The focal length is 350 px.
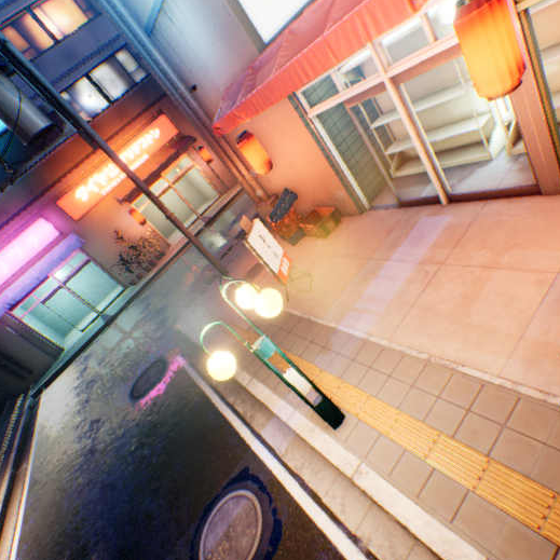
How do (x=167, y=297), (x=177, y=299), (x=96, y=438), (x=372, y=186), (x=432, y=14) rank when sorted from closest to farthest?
(x=432, y=14) → (x=372, y=186) → (x=96, y=438) → (x=177, y=299) → (x=167, y=297)

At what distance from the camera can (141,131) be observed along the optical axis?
18355 mm

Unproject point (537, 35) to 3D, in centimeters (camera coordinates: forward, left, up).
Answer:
(515, -377, 357)

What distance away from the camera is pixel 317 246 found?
8.28 m

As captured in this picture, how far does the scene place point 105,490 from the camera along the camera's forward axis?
6.82m

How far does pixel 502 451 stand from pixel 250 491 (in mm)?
3197

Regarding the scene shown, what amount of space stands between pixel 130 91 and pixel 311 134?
14.7 m

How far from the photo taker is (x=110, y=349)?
13502 millimetres

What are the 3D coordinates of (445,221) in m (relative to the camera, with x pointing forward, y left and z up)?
(5.96, -2.84, 0.99)

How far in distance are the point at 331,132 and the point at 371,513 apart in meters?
6.75

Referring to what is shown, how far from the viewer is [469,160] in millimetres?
6745

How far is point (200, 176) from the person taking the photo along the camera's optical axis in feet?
68.7

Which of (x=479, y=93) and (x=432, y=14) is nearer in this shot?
(x=479, y=93)

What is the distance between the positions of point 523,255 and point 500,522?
125 inches

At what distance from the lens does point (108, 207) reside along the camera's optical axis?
1767 centimetres

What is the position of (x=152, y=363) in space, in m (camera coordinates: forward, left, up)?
(9.94, 3.69, -2.42)

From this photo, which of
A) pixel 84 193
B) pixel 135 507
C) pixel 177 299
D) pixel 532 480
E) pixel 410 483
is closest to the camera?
pixel 532 480

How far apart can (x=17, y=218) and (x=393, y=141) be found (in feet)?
53.3

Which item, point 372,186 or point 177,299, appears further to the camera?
point 177,299

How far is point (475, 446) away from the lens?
323 centimetres

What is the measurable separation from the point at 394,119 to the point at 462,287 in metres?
4.21

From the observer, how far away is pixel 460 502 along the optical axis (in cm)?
298
